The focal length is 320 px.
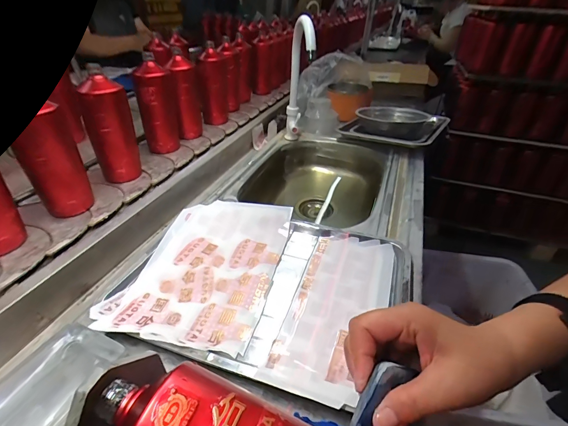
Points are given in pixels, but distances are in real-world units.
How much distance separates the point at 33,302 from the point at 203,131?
58.1 centimetres

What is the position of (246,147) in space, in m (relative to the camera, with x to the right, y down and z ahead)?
(-0.109, -0.190, 0.932)

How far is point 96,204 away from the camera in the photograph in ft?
1.914

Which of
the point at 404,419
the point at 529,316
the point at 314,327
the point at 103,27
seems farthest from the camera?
the point at 103,27

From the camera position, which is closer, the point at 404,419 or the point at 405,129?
the point at 404,419

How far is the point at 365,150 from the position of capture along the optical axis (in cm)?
89.0

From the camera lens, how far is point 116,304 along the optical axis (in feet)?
1.373

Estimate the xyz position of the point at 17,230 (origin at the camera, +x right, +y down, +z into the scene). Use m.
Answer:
(-0.405, 0.027, 0.488)

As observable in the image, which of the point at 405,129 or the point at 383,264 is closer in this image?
the point at 383,264

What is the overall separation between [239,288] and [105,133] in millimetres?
401

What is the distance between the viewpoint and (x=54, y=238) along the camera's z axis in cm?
50.7

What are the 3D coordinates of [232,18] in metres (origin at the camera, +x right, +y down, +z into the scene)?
(-0.306, -1.159, 1.911)

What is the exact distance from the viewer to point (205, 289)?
45.2cm

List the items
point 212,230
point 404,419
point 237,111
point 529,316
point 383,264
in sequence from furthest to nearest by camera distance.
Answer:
1. point 237,111
2. point 212,230
3. point 383,264
4. point 529,316
5. point 404,419

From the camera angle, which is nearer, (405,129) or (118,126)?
(118,126)

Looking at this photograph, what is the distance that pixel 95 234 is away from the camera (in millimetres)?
497

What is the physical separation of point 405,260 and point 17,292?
528 millimetres

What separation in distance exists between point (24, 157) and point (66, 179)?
0.063 metres

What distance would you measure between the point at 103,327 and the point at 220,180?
466 mm

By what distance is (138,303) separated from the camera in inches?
16.73

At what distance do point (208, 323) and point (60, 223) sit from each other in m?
0.341

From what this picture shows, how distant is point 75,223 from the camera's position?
542 mm

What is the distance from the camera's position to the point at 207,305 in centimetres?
42.6
